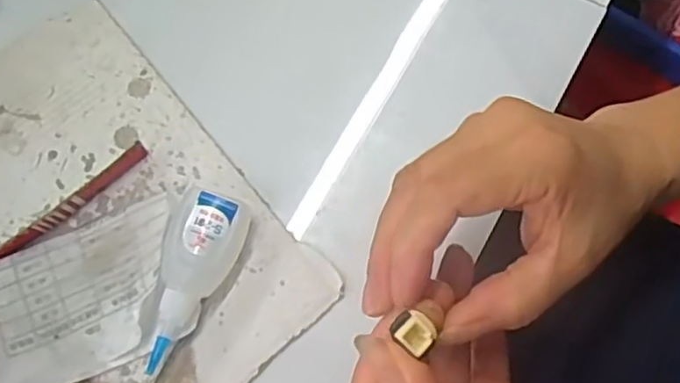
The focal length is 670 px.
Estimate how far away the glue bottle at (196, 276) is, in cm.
32.7
